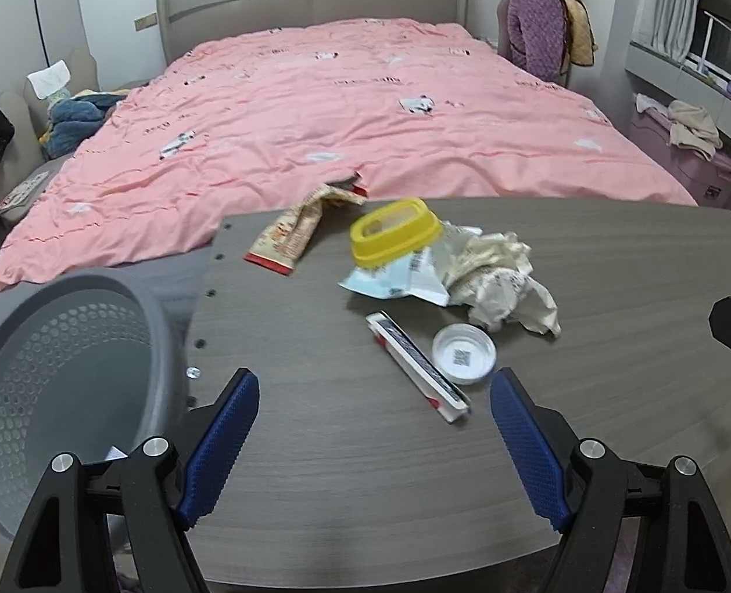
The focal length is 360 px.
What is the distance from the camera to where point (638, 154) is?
66.0 cm

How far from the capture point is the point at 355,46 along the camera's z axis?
1.31 metres

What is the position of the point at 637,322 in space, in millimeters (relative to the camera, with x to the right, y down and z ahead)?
(228, 23, 236)

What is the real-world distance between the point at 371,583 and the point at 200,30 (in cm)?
241.7

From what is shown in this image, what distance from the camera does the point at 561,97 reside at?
858 millimetres

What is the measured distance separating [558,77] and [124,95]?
191.7 centimetres

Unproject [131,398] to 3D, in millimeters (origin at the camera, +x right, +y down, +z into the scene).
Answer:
(-287, 126, 357)

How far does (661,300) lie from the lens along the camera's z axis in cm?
24.9

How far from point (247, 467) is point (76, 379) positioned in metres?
0.28

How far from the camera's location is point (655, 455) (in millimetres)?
164

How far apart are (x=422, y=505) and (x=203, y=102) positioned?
3.719 ft

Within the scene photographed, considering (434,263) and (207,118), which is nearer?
(434,263)

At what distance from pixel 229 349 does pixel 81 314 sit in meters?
0.20

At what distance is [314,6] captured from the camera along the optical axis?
5.078ft

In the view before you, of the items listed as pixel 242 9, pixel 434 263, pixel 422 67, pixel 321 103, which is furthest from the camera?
pixel 242 9

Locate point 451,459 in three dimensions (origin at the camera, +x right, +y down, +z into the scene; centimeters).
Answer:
(4.8, 9.3, 18.4)

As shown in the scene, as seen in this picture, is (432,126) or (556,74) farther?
(556,74)

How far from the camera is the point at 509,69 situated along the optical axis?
3.545 ft

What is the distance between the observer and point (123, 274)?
0.830ft

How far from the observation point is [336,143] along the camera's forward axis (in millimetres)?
638

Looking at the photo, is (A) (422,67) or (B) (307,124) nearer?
(B) (307,124)

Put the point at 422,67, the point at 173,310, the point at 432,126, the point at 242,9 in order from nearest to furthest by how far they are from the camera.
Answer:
the point at 173,310 → the point at 432,126 → the point at 422,67 → the point at 242,9

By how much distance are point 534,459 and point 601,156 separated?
2.591ft
